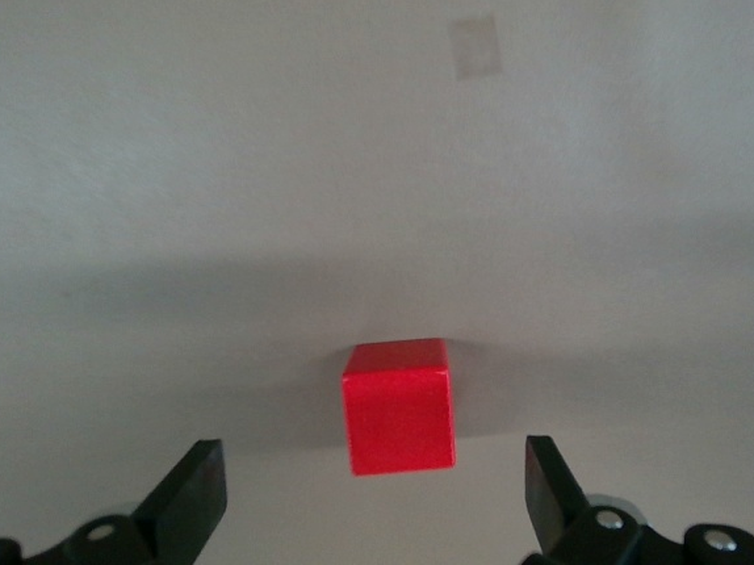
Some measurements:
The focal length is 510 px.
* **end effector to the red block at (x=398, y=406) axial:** 64 millimetres
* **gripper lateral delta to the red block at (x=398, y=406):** 5 millimetres right
